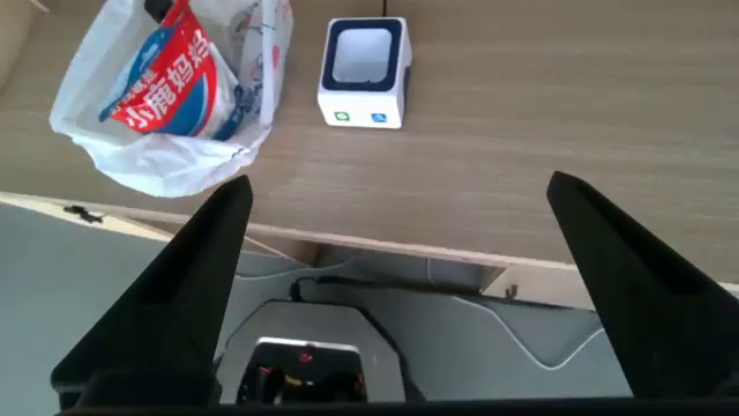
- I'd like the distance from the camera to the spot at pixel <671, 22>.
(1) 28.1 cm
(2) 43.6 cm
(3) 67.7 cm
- 2
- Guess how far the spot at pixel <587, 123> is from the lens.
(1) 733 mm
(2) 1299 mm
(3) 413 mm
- 3
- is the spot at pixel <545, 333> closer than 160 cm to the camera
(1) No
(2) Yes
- 2
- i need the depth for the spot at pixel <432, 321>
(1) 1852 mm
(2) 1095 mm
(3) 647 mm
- 2
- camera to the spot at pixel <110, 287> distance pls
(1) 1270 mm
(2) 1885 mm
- 1
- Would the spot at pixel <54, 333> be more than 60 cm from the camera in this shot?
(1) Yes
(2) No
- 1
